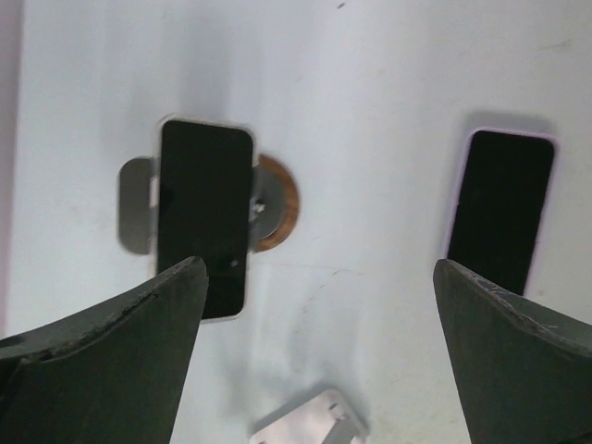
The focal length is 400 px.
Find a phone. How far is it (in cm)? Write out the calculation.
Pixel: (509, 162)
Endpoints: (458, 200), (540, 217)
Apparent size = √((540 − 458)² + (217 − 200)²) = 84 px
True size ≈ 6.8 cm
Depth = focal length × true size / apparent size = 400 × 6.8 / 84 = 32.4 cm
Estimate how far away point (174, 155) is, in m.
0.268
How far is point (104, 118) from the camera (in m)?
0.405
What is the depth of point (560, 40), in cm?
32.2
